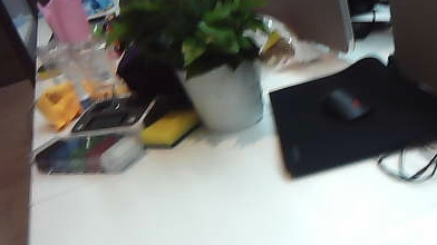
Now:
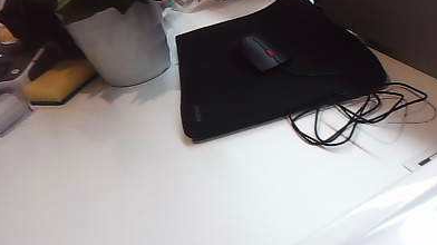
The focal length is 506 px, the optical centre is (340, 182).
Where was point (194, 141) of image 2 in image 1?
[292, 177]
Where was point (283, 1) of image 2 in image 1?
[361, 64]
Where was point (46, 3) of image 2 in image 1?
[167, 62]
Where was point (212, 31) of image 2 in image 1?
[300, 88]
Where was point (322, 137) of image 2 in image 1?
[407, 175]
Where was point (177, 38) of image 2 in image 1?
[270, 94]
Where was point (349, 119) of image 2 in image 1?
[431, 159]
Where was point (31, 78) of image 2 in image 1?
[146, 125]
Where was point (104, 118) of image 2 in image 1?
[210, 159]
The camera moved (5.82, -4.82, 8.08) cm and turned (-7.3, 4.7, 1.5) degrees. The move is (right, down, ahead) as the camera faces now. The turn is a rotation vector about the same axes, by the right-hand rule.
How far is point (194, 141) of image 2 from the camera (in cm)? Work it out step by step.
In image 1: (292, 177)
Lens distortion: small
With the camera's turn undone = (292, 177) rotated by (7.3, -4.7, -1.5) degrees = (248, 113)
Disparity in x = 248 - 194 = 54 px
Pixels from centre = 248 - 340 = -92 px
Depth = (focal length * move right - pixels from centre * move ahead) / disparity = (506 * 5.82 - (-92) * 8.08) / 54 = (2944.92 - (-743.36)) / 54 = 3688.28 / 54 = 68.3 cm
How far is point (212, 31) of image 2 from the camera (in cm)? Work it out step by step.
In image 1: (300, 88)
Lens distortion: small
With the camera's turn undone = (300, 88) rotated by (7.3, -4.7, -1.5) degrees = (252, 20)
Disparity in x = 252 - 212 = 40 px
Pixels from centre = 252 - 340 = -88 px
Depth = (focal length * move right - pixels from centre * move ahead) / disparity = (506 * 5.82 - (-88) * 8.08) / 40 = (2944.92 - (-711.04)) / 40 = 3655.96 / 40 = 91.4 cm
